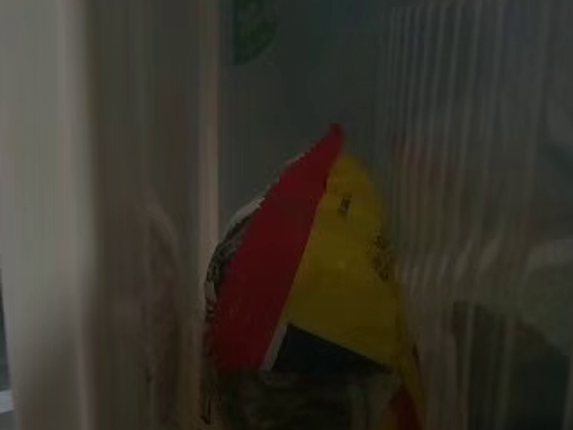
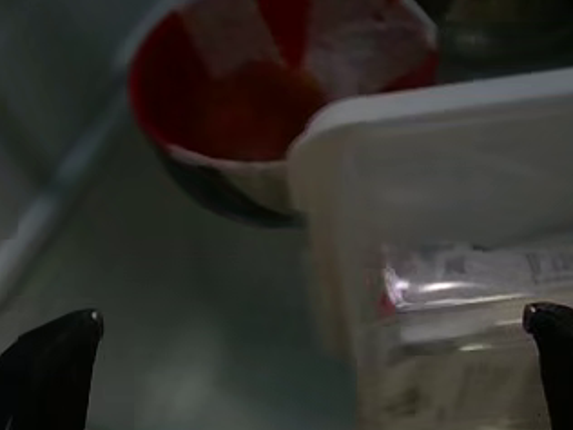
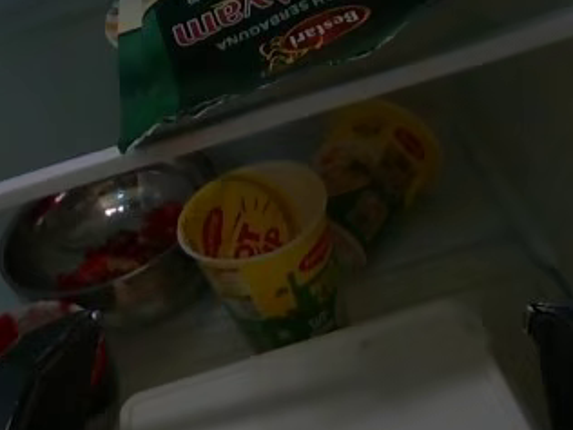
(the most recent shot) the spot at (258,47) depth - 26 centimeters
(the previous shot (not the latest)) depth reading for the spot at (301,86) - 32 centimeters
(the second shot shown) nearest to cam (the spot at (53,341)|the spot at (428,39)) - the spot at (53,341)
